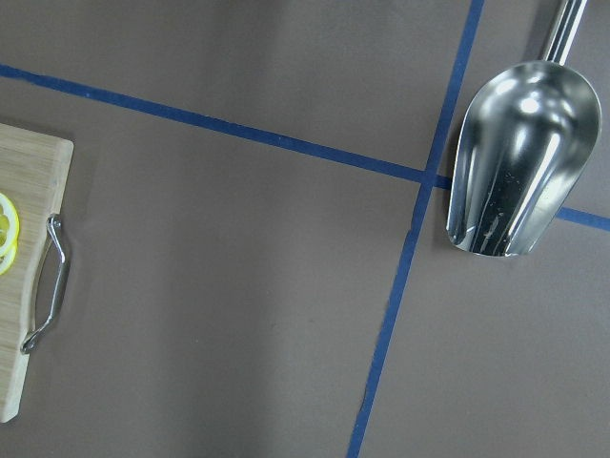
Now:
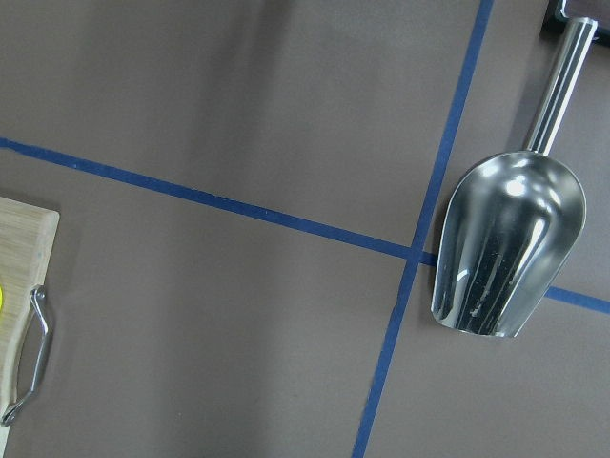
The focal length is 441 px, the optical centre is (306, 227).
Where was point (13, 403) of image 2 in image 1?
[32, 331]
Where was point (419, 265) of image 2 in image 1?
[433, 189]
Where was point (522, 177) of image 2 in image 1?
[537, 94]
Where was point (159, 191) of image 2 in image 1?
[172, 118]
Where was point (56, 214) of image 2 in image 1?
[71, 143]
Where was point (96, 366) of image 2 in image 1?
[114, 295]
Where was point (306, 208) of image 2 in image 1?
[319, 133]
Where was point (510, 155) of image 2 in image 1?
[525, 65]
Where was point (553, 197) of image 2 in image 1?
[567, 111]
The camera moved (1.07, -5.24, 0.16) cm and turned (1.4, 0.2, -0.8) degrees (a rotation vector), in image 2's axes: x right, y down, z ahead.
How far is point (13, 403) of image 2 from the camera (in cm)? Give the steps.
Same point in image 1: (32, 331)
Lens distortion: small
Without the rotation = (32, 331) rotated by (-1.4, -0.2, 0.8) degrees = (27, 339)
Shift in y = 339 - 403 = -64 px
Pixels from centre = 339 - 227 = 112 px
Depth = (focal length × move down - pixels from centre × move ahead) / shift = (441 × (-5.24) - 112 × 0.16) / (-64) = (-2310.84 - 17.92) / (-64) = -2328.76 / (-64) = 36.4 cm
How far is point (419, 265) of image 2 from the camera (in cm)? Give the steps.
Same point in image 1: (433, 189)
Lens distortion: small
Without the rotation = (433, 189) rotated by (-1.4, -0.2, 0.8) degrees = (432, 202)
Shift in y = 202 - 265 = -63 px
Pixels from centre = 202 - 227 = -25 px
Depth = (focal length × move down - pixels from centre × move ahead) / shift = (441 × (-5.24) - (-25) × 0.16) / (-63) = (-2310.84 - (-4)) / (-63) = -2306.84 / (-63) = 36.6 cm
